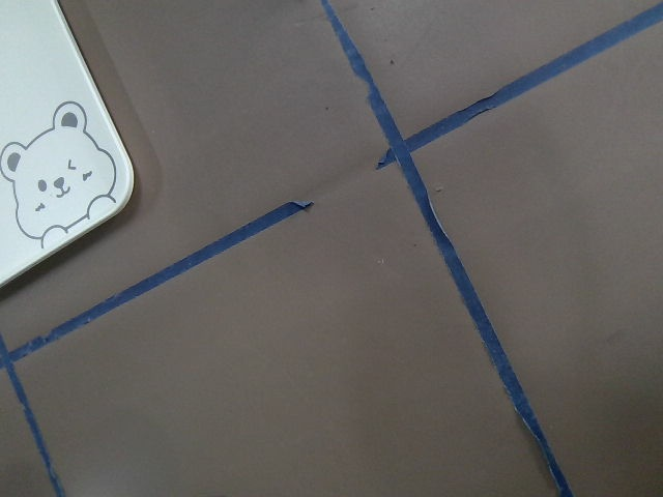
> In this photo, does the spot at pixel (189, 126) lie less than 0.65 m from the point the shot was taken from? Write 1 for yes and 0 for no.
1
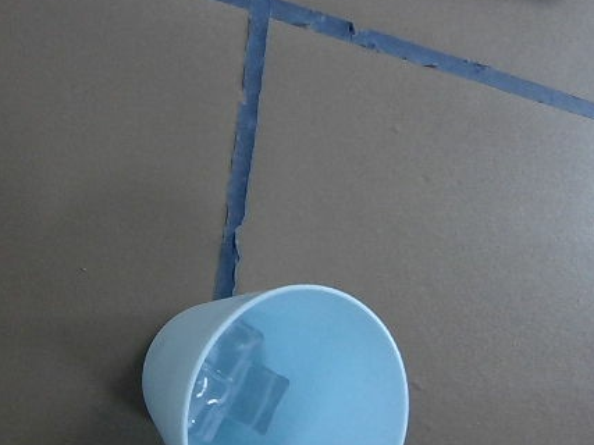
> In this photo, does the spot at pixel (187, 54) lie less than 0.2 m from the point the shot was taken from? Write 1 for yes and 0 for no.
0
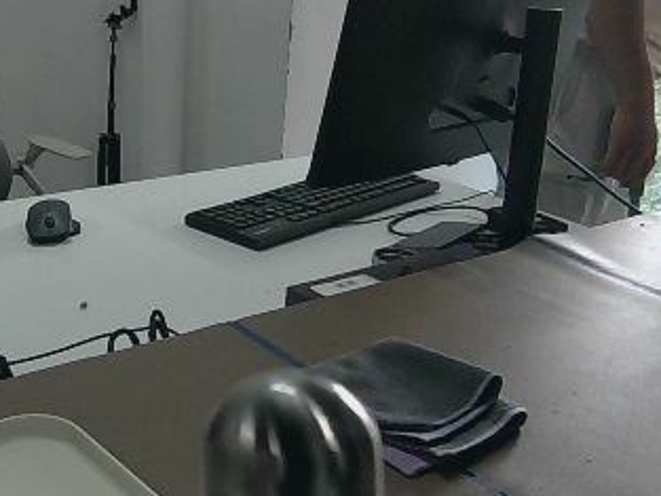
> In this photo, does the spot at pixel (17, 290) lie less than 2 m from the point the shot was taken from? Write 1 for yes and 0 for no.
1
